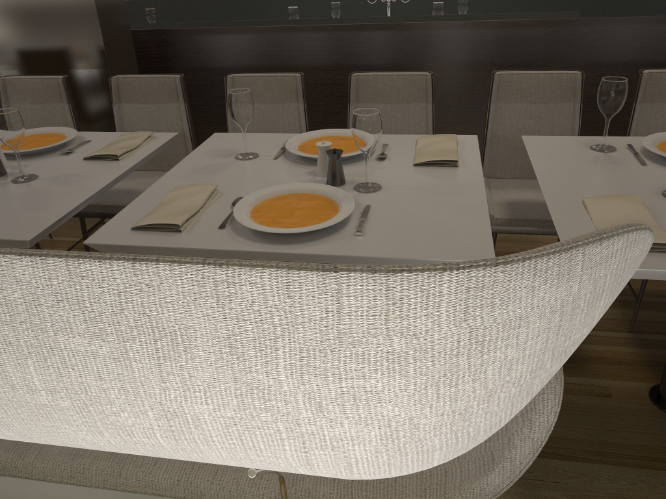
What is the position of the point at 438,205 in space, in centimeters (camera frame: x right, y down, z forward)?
(28, -5, 156)

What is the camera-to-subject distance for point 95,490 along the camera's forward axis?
1661 millimetres

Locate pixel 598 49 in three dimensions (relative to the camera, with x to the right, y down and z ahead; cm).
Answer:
(148, -98, 321)

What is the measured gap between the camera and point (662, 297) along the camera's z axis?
2.44 meters

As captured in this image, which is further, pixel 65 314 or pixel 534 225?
pixel 534 225

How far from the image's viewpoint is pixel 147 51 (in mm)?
3684

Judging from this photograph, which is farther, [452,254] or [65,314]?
[452,254]

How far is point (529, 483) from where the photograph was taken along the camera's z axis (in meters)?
1.65

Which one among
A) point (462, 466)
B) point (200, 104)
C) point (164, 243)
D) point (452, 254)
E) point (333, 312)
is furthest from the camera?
point (200, 104)

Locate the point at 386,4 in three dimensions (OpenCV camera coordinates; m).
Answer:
(0.49, -2.06, 5.36)

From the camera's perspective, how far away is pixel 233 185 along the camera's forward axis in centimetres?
176

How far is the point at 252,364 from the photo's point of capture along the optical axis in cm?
68

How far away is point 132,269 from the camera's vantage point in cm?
66

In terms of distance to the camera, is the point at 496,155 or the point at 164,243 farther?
the point at 496,155

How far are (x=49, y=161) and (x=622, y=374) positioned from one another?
85.2 inches

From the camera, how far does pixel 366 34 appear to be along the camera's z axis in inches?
134

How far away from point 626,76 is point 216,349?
3284 millimetres

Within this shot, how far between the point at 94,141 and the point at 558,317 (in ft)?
6.60

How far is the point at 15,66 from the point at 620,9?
475 centimetres

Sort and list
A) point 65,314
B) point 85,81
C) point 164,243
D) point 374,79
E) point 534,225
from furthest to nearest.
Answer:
point 85,81 > point 374,79 > point 534,225 > point 164,243 > point 65,314

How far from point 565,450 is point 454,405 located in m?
1.27

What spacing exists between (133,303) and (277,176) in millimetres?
1164

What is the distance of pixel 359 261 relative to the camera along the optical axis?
4.43 feet
